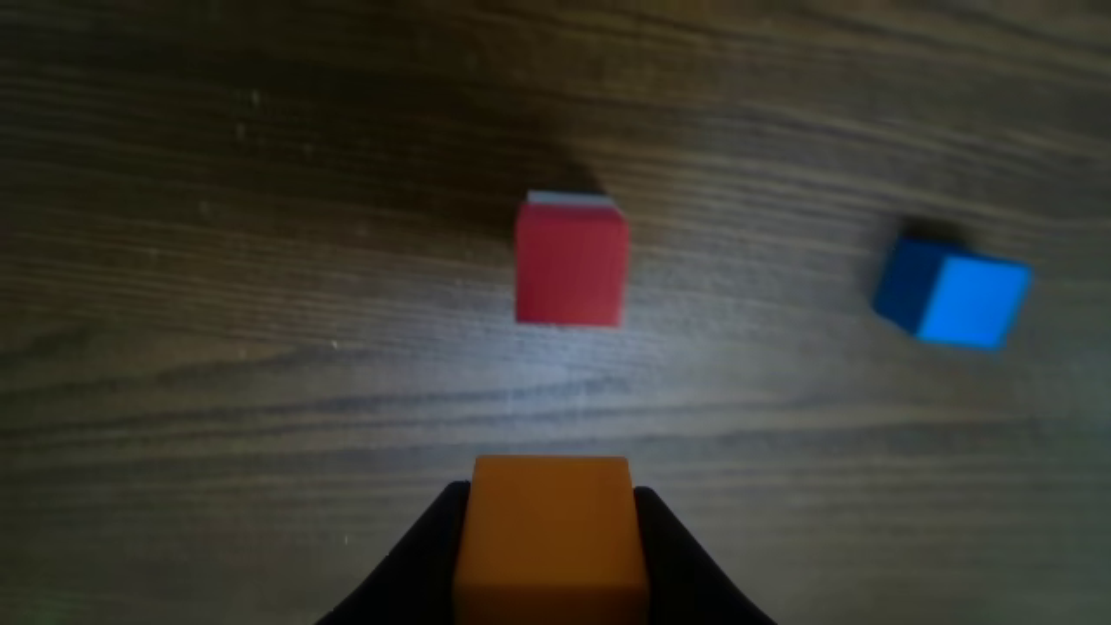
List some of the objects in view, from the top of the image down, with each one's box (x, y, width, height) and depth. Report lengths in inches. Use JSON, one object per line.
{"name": "red block", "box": [516, 191, 112, 135], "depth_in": 5.1}
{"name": "blue cube", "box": [873, 238, 158, 111], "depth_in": 6.4}

